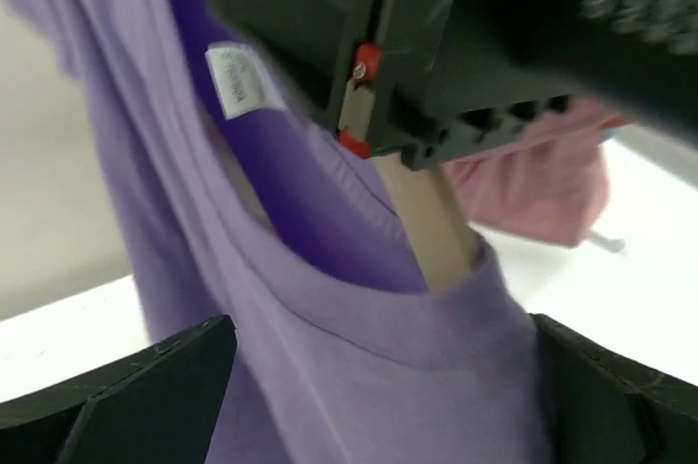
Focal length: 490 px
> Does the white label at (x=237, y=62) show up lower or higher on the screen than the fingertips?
The white label at (x=237, y=62) is higher in the image.
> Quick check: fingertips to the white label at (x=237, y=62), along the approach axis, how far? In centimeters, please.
That'd be 5.3cm.
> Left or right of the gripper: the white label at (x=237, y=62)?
Hmm, left.
